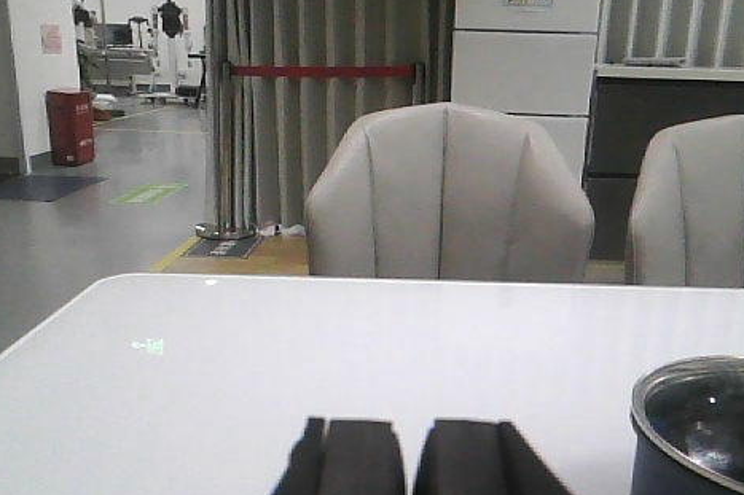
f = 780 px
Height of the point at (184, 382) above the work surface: 0 mm
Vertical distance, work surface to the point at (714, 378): 89 mm
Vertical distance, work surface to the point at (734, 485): 93 mm
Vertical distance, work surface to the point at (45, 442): 0 mm
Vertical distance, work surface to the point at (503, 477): 218 mm
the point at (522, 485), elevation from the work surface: 221 mm
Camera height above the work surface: 273 mm
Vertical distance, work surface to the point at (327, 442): 220 mm
